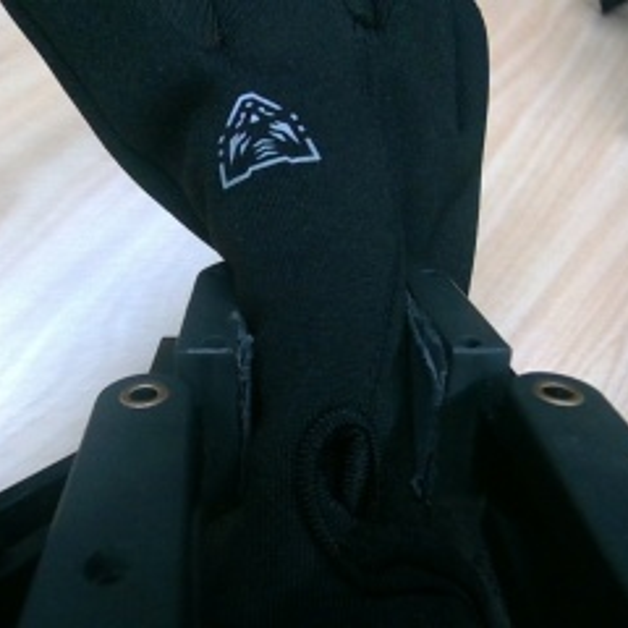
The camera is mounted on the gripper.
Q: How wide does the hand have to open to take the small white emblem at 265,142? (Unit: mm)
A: 14 mm
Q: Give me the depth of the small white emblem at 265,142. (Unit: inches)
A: 4 in
